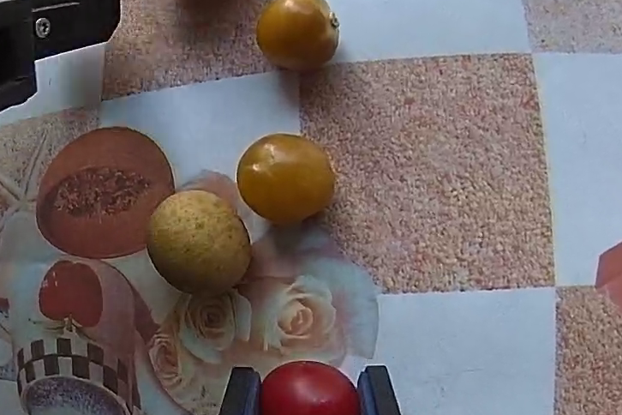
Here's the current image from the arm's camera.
The arm sets a ruler down so it separates the tan round fruit at 197,237 from the red tomato at 311,407. Which side of the ruler is the tan round fruit at 197,237 on in the image, left or right? Answer: left
Suppose the tan round fruit at 197,237 gets bumped leftward in the photo. Does that move it toward the centre? Answer: no
If you pan a magnifier upward starting at the photo's bottom edge, which of the tan round fruit at 197,237 or the yellow tomato at 283,171 does it pass over first? Answer: the tan round fruit
